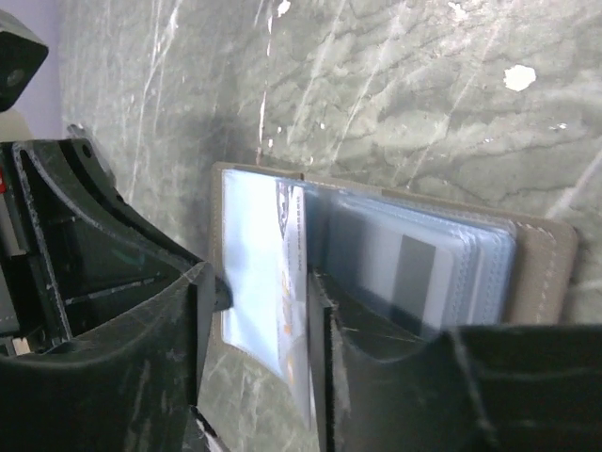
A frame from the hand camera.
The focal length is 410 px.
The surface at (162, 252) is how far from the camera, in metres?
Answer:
0.203 metres from the camera.
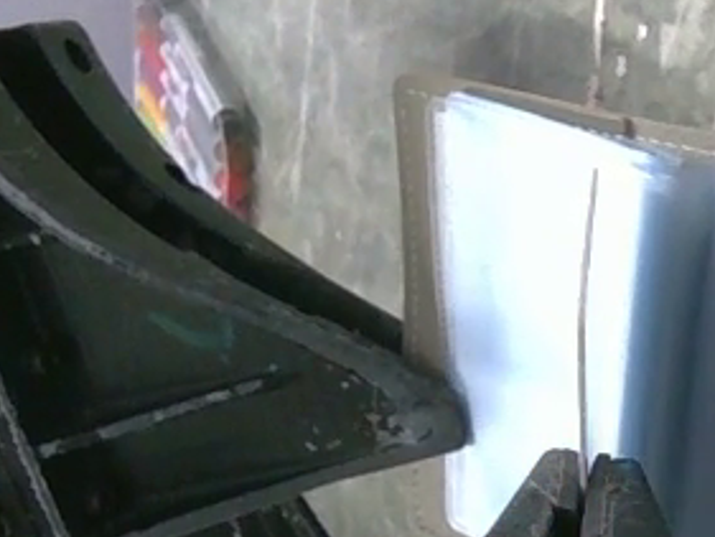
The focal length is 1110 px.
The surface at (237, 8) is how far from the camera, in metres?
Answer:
0.454 metres from the camera.
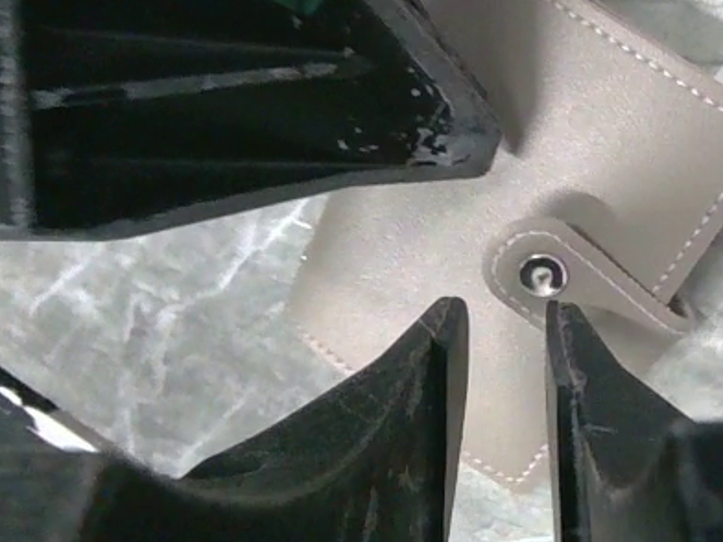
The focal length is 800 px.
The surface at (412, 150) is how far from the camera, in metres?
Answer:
0.143 metres from the camera.
